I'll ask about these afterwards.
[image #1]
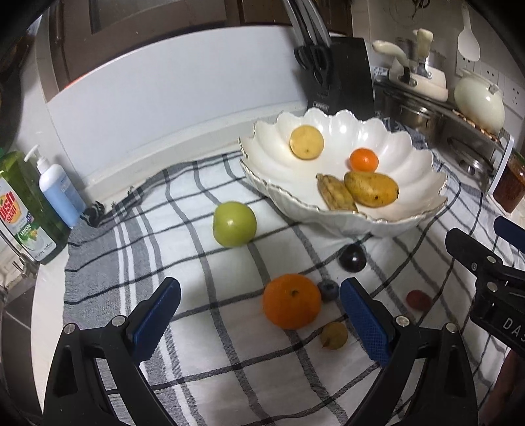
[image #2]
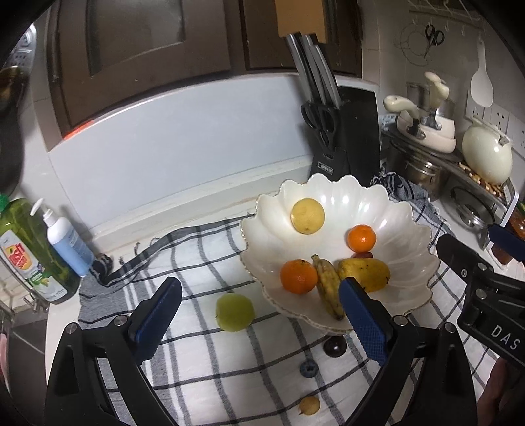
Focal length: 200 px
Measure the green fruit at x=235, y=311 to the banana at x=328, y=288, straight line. 11.5 cm
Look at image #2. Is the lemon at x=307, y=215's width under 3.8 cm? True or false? false
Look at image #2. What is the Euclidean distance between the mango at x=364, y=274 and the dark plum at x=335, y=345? 9.5 cm
